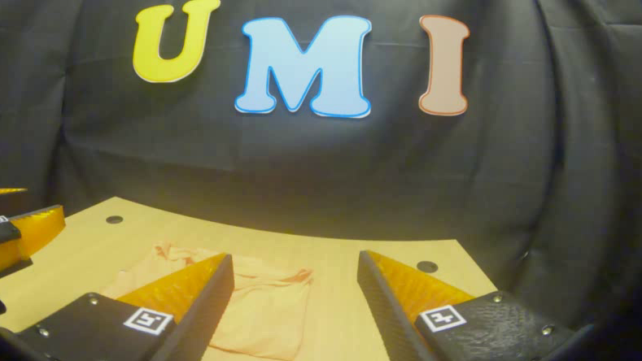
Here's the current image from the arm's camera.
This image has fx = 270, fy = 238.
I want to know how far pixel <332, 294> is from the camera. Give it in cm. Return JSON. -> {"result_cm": 46.1}
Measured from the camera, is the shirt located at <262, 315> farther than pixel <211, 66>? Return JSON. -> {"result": false}
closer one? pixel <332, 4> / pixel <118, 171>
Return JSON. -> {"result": "pixel <332, 4>"}
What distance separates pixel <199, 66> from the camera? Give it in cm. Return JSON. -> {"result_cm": 58.9}
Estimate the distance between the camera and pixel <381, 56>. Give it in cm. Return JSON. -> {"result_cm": 56.5}
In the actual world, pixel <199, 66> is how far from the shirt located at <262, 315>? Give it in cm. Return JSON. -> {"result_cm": 69.3}
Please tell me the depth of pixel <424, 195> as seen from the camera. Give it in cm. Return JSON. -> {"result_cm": 66.8}
